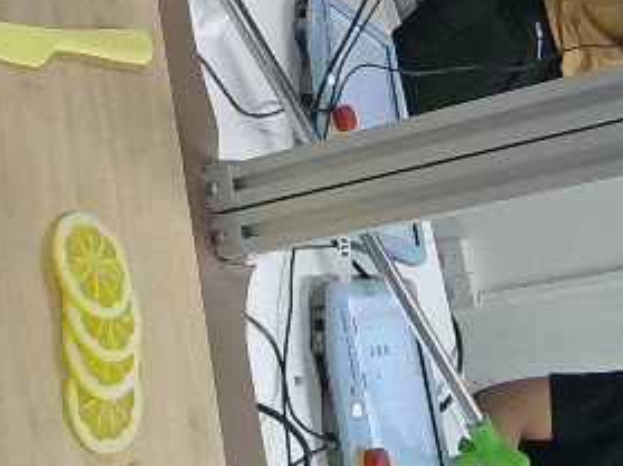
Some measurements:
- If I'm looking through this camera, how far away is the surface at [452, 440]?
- 125.1 centimetres
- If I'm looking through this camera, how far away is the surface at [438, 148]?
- 62.3 centimetres
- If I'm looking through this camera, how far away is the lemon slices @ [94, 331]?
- 53.2 centimetres
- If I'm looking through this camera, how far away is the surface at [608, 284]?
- 253.4 centimetres
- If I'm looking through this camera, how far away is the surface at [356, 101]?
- 117.5 centimetres
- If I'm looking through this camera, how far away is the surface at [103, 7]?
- 60.9 centimetres
